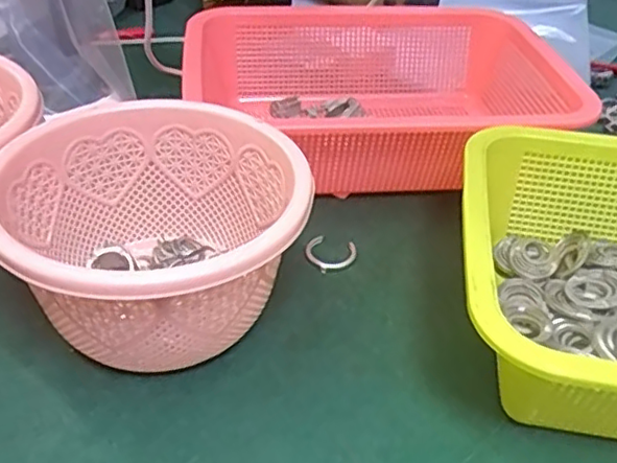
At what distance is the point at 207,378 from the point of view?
334 mm

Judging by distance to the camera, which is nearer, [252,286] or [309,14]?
[252,286]

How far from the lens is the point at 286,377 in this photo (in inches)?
13.29

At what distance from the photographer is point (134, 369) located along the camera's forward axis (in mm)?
324

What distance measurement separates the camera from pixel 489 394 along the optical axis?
32.8 centimetres

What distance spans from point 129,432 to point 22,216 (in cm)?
11.7

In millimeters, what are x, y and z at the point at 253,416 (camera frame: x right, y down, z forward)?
(-26, 88, 318)

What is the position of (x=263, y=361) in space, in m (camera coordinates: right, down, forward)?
(-0.023, 0.067, 0.344)

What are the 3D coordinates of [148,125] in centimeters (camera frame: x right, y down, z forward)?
(-8.9, -5.9, 37.3)

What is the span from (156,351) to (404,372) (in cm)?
12.5

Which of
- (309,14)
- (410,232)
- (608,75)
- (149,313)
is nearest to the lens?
(149,313)

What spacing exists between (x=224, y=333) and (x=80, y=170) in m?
0.124

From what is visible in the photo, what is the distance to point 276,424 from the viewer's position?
0.316 m

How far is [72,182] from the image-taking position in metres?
0.362

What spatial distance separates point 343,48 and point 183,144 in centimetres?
23.0

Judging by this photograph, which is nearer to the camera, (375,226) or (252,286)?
(252,286)

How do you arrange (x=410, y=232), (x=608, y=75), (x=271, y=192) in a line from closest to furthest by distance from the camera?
(x=271, y=192), (x=410, y=232), (x=608, y=75)

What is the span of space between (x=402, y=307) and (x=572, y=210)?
12.9cm

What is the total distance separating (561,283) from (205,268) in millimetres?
215

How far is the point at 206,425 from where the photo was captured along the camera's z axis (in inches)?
12.27

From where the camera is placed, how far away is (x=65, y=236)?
0.369 m

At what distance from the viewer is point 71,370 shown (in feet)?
1.094

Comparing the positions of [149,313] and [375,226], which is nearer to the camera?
[149,313]
